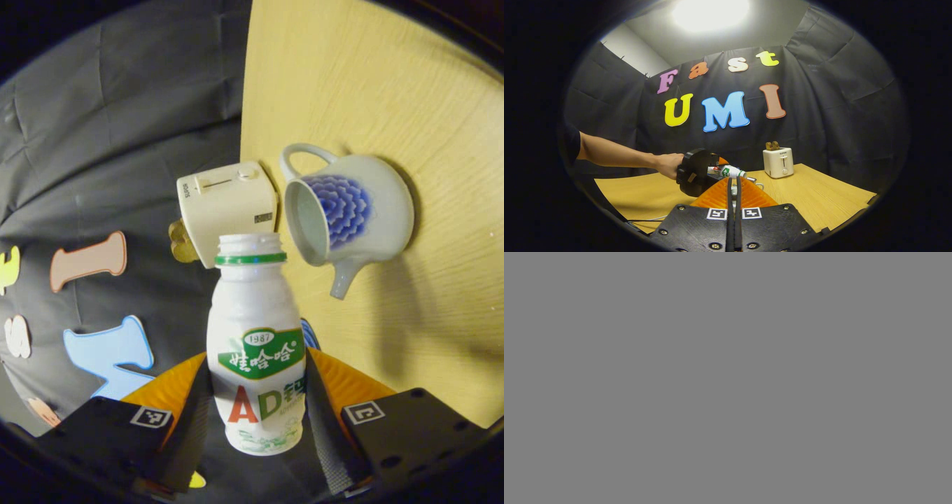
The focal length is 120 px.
The depth at the toaster near (777, 161) is 48.8 cm.
Measured in 3D, the distance from the toaster near (777, 161) to the surface at (693, 69) is 127.0 cm.
From the surface at (638, 97) to the surface at (684, 200) it is 128.5 cm.
The distance between the lens and the surface at (740, 87) is 89.1 cm.
Between the surface at (655, 148) and the surface at (684, 200), the nearer to the camera turns out to be the surface at (684, 200).
Looking through the camera, the surface at (664, 81) is about 110.1 cm away.
From where the picture was taken, the surface at (724, 62) is about 104.7 cm away.
Measured from the camera, the surface at (638, 97) is 97.9 cm away.
